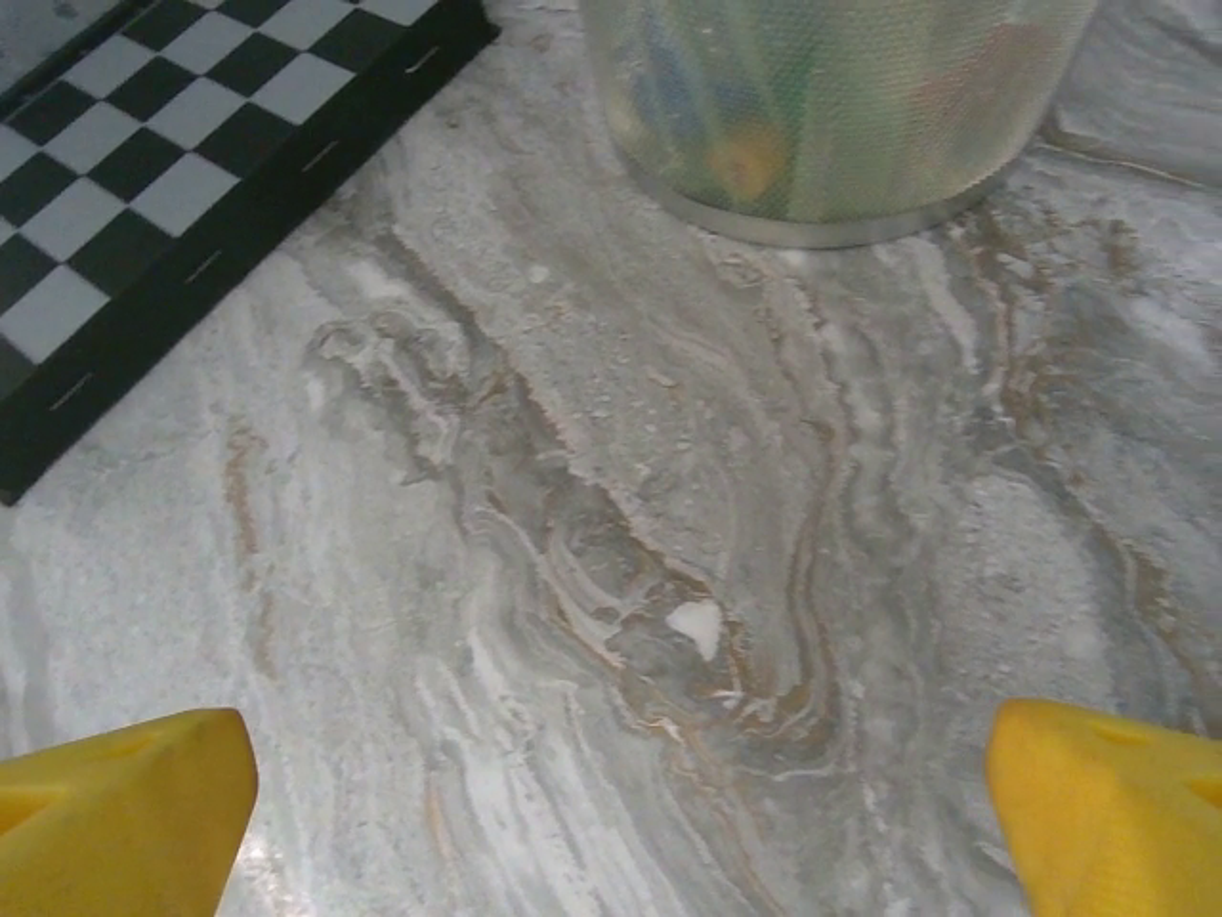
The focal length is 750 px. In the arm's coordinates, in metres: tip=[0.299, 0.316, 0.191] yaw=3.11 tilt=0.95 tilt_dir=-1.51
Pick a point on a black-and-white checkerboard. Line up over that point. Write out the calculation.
Black-and-white checkerboard: at (134, 144)
Spot straight below the gripper: (693, 816)
Error right in the image ~ -0.255 m
Error up in the image ~ 0.305 m
Image right, in the arm's axes = (cos(yaw), sin(yaw)) = (cos(3.11), sin(3.11)) = (-1.000, 0.032)
Image up, in the arm's axes = (-sin(yaw), cos(yaw)) = (-0.032, -1.000)
Move = error right * image right + error up * image up = -0.255 * (-1.000, 0.032) + 0.305 * (-0.032, -1.000) = (0.245, -0.313) m
Target = tip + move = (0.299, 0.316) + (0.245, -0.313) = (0.544, 0.003) m
Distance to move = sqrt(0.245**2 + (-0.313)**2) = 0.397 m
Lined up before moving (within 0.02 m)? 0.397 >= 0.02, so no
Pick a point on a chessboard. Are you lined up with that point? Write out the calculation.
Chessboard: at (172, 144)
Spot straight below the gripper: (693, 816)
Error right in the image ~ -0.233 m
Error up in the image ~ 0.301 m
Image right, in the arm's axes = (cos(yaw), sin(yaw)) = (cos(3.11), sin(3.11)) = (-1.000, 0.032)
Image up, in the arm's axes = (-sin(yaw), cos(yaw)) = (-0.032, -1.000)
Move = error right * image right + error up * image up = -0.233 * (-1.000, 0.032) + 0.301 * (-0.032, -1.000) = (0.223, -0.308) m
Target = tip + move = (0.299, 0.316) + (0.223, -0.308) = (0.522, 0.008) m
Distance to move = sqrt(0.223**2 + (-0.308)**2) = 0.380 m
Lined up (within 0.02 m)? 0.380 >= 0.02, so no
